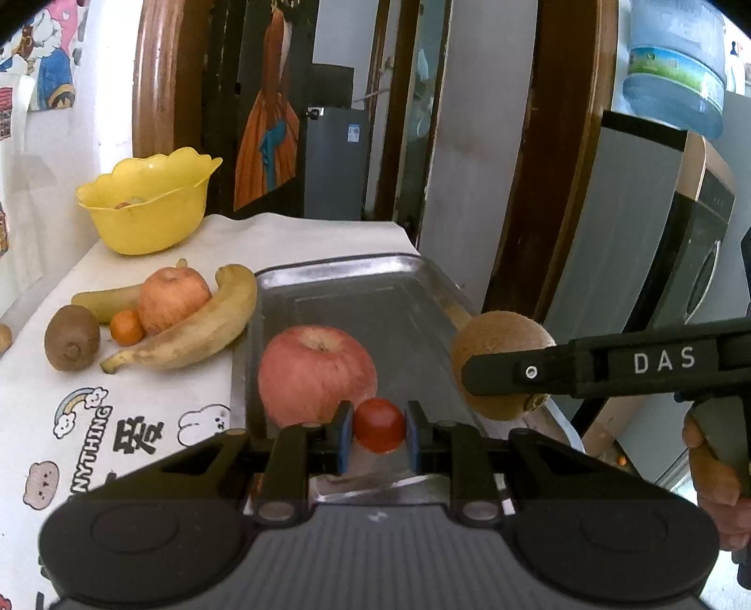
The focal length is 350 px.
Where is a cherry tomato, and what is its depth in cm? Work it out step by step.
Pixel: (379, 426)
Opposite edges: (379, 398), (379, 453)
Size in the image = 453 - 398 = 55 px
Physical size ≈ 2.1 cm
Distance from the camera = focal length * physical size / size in the image = 350 * 2.1 / 55 = 13.4 cm
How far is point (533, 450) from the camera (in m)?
0.080
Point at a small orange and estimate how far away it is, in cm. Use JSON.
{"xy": [126, 329], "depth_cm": 23.7}
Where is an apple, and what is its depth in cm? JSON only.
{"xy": [311, 369], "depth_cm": 17.3}
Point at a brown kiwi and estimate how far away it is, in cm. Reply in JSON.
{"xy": [494, 331], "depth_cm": 17.1}
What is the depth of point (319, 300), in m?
0.332
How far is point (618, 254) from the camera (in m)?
0.595
